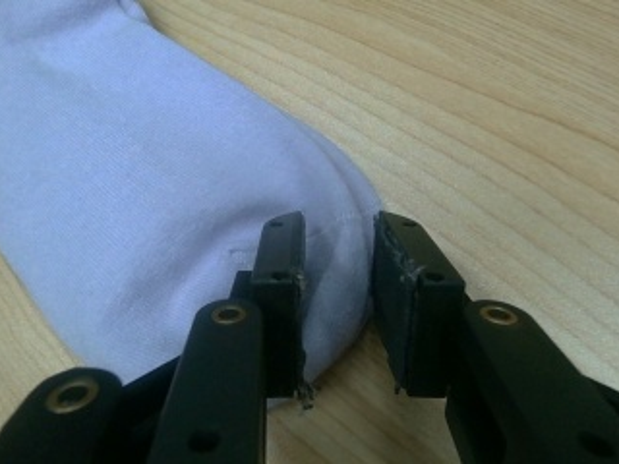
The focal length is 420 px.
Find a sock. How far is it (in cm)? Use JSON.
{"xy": [124, 163], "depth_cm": 10.7}
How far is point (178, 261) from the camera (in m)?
0.095
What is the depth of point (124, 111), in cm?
11.8
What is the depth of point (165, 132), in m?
0.111
